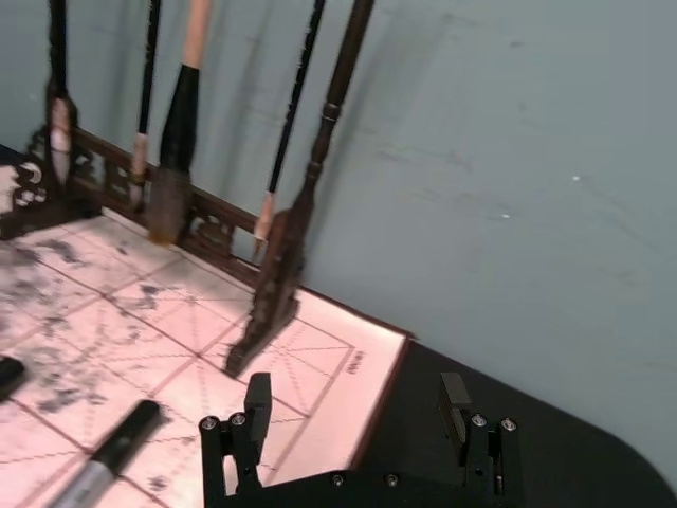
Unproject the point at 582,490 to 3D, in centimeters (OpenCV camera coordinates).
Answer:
(19.3, 18.7, 32.7)

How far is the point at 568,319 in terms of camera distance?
38.5 cm

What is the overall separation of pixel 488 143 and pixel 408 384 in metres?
0.221

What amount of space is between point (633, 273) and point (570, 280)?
4.9 centimetres

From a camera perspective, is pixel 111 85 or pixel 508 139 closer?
pixel 508 139

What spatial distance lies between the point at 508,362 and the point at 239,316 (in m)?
0.267

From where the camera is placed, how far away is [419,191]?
1.277 ft

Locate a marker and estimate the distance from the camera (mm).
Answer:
(111, 456), 229 mm

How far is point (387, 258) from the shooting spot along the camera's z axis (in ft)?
1.376

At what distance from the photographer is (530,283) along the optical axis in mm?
385

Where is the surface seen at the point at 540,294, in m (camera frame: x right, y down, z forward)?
(0.187, 0.037, 0.385)

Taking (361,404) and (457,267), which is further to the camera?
(457,267)

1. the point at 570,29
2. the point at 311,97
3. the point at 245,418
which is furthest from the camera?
the point at 311,97

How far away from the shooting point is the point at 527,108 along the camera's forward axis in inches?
13.44

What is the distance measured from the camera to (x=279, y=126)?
412 mm

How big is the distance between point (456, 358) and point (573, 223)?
0.568ft

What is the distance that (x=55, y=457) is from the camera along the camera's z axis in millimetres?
225

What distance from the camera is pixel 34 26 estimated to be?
1.489 feet
